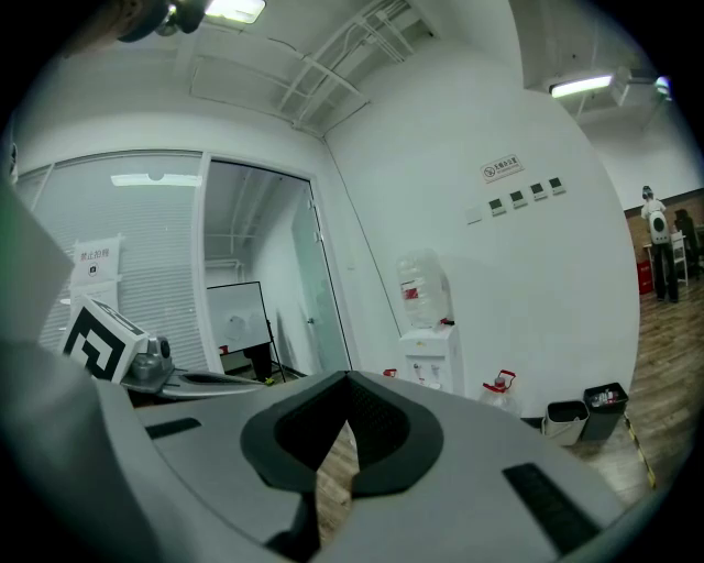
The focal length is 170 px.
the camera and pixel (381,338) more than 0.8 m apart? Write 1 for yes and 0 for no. 1
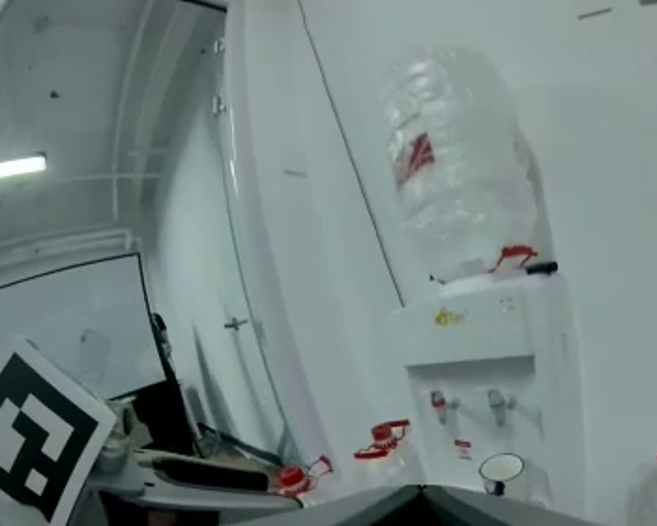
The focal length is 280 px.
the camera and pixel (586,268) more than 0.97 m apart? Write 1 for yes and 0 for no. 0
